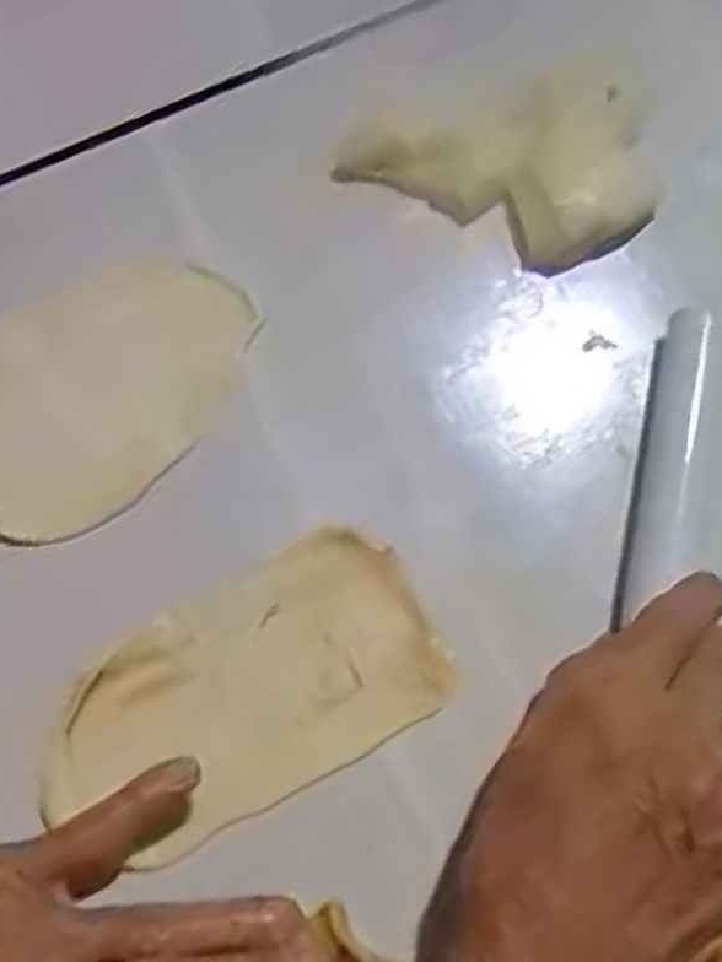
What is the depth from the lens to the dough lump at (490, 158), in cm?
40.5
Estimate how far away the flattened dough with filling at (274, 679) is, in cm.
35.3
